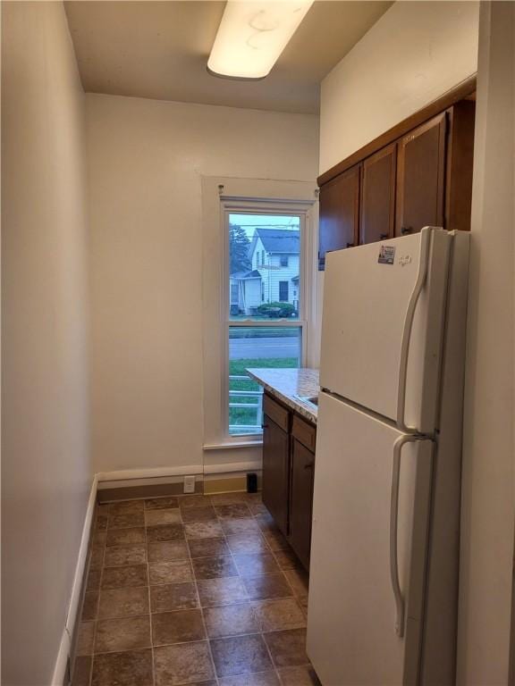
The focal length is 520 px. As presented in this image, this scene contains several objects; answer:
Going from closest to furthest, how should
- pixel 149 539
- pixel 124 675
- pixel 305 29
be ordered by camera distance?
pixel 124 675, pixel 305 29, pixel 149 539

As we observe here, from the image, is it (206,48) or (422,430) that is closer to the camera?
(422,430)

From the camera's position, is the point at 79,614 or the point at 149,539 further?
the point at 149,539

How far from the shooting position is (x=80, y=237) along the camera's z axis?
2898 mm

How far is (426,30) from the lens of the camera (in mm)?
2021

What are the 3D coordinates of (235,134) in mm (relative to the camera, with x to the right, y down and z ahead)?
(-157, -1492, 3689)

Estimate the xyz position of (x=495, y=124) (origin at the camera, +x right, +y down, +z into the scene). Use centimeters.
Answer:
(58, -53, 125)

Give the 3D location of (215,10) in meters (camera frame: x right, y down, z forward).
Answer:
(-0.19, -1.52, 2.35)

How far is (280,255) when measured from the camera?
12.8ft

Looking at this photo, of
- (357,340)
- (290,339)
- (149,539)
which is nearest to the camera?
(357,340)

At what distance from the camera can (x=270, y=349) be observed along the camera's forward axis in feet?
13.1

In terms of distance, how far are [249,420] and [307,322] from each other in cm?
88

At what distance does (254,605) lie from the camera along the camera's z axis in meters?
2.49

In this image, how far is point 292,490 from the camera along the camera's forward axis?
2.82 metres

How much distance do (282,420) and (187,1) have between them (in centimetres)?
211

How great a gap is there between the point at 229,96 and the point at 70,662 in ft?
10.7

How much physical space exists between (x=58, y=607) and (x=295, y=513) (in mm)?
1334

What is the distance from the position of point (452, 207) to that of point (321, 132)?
1506 millimetres

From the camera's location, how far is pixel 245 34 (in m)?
2.34

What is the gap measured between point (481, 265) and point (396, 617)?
0.97 metres

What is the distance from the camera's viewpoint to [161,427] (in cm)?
375

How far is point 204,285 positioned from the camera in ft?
12.2

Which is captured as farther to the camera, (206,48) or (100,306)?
(100,306)
